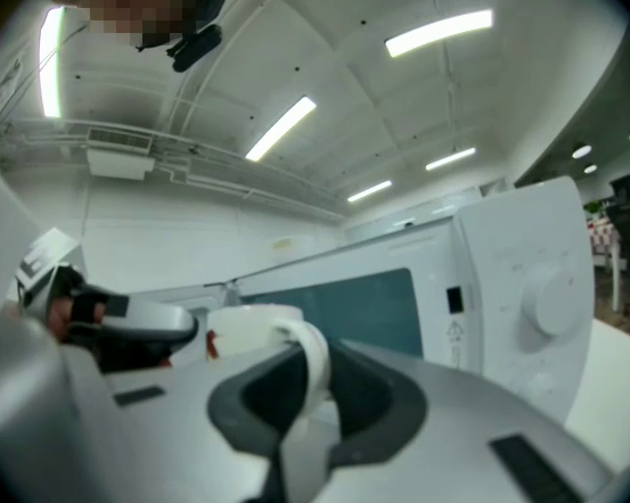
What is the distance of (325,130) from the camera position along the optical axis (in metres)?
3.077

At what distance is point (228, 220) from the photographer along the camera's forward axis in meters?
3.200

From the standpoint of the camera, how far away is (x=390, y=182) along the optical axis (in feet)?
13.630

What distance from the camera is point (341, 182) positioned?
5.011 meters

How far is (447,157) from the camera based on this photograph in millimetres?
3088

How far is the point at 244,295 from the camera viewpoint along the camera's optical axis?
275 millimetres

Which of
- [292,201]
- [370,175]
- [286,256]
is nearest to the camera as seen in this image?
[286,256]

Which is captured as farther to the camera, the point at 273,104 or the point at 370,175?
the point at 370,175

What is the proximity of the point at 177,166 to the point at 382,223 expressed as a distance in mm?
5265

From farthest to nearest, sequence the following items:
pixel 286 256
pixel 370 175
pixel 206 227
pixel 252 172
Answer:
pixel 370 175 > pixel 252 172 > pixel 206 227 > pixel 286 256

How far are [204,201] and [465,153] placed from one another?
5727mm

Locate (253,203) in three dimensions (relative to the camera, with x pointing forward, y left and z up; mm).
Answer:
(3746, 1402, 1108)

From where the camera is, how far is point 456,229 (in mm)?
104

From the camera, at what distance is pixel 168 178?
2.491 meters

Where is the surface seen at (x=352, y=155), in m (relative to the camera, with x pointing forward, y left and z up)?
(3.994, -0.939, 2.446)

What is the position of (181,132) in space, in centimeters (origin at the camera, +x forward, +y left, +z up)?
(197.8, 206.2, 185.2)

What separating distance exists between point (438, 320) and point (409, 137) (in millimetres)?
4823

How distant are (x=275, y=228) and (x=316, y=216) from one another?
1682 millimetres

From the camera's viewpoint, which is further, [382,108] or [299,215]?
[299,215]

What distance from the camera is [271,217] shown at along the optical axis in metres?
4.006

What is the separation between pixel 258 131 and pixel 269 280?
3542mm

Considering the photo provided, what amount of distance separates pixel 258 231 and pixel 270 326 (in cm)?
375.2

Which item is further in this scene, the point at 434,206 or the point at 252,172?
the point at 434,206
